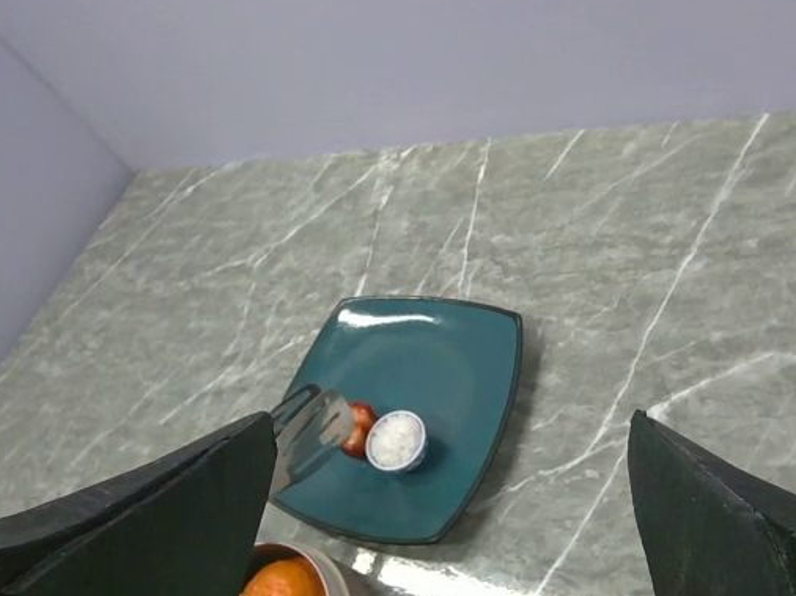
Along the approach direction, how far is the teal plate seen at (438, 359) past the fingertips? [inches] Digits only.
8.1
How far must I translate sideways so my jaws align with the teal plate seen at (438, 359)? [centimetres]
2.0 left
